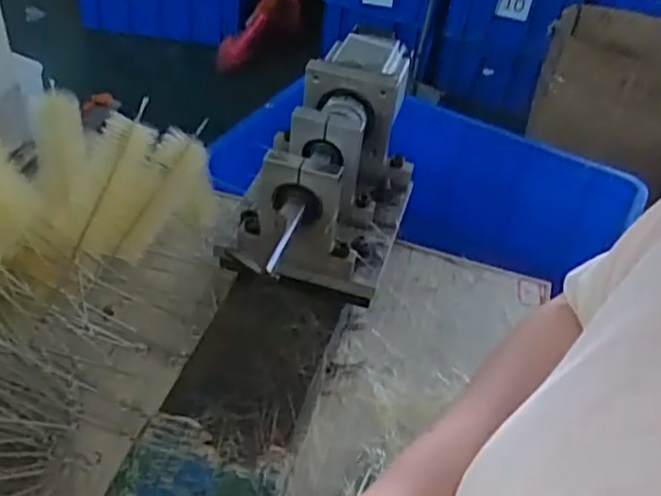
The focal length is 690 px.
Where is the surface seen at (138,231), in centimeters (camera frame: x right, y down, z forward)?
(-18.2, -1.6, 65.4)

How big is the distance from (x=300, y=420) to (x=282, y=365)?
4.6 cm

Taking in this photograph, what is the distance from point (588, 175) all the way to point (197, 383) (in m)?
0.83

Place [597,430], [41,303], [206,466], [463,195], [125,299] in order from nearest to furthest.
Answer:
[597,430]
[206,466]
[41,303]
[125,299]
[463,195]

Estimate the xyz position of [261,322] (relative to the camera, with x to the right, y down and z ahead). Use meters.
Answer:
(-0.059, 0.063, 0.585)

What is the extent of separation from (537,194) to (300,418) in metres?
0.75

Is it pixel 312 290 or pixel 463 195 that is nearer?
pixel 312 290

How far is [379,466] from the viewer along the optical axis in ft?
1.77

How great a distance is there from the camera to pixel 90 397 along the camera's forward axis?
1.769 ft

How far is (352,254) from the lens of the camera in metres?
0.57

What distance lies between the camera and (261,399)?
0.53 m

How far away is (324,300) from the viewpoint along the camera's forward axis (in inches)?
23.87

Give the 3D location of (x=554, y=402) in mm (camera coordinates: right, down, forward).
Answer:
(91, 63, 281)

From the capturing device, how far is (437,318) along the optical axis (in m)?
0.68

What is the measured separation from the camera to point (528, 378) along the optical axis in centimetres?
38.5

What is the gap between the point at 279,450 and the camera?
493mm

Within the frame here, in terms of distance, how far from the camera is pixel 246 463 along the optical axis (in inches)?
18.99

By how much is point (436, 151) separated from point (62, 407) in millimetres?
697

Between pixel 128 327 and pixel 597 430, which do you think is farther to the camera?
pixel 128 327

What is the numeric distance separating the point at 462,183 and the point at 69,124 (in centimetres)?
66.9

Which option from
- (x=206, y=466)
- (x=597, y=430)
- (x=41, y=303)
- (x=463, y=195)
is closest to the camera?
(x=597, y=430)

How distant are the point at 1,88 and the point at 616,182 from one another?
3.004 ft

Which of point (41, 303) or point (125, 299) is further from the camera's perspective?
point (125, 299)
